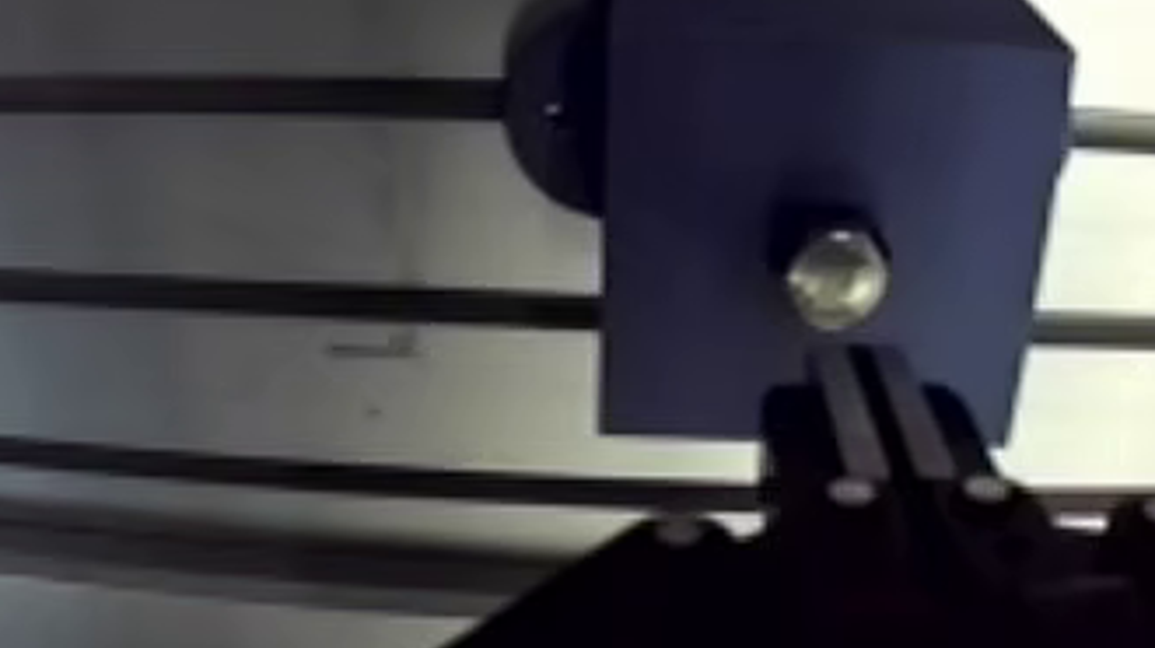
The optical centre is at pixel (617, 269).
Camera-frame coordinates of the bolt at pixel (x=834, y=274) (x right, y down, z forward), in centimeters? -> 3.4, 0.1, 21.1
